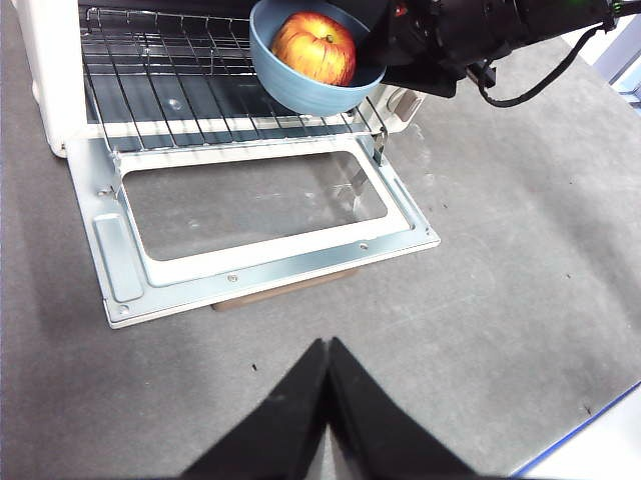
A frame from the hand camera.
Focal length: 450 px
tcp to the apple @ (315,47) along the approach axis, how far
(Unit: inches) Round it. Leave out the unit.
11
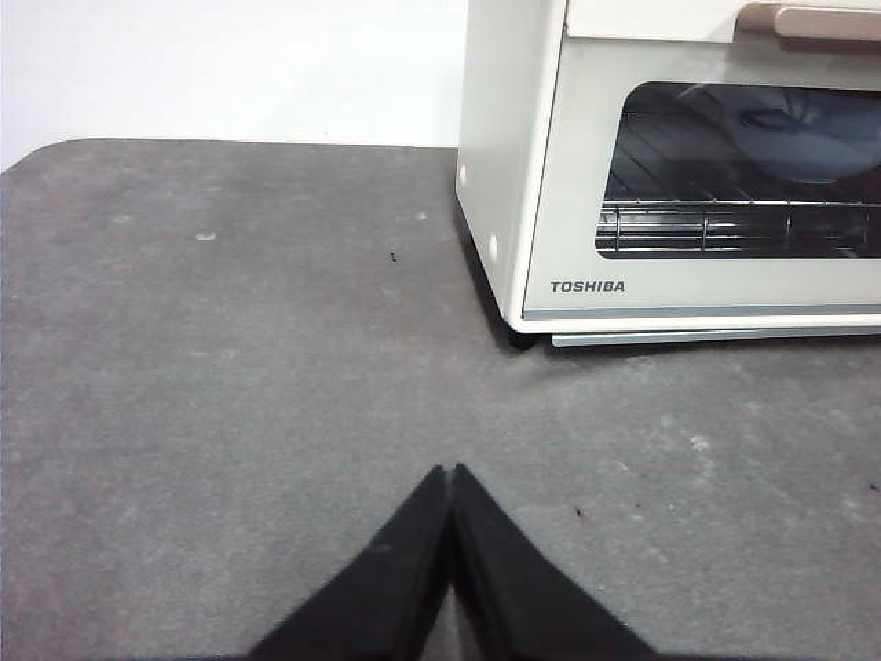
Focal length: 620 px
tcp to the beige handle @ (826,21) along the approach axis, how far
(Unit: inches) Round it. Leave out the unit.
6
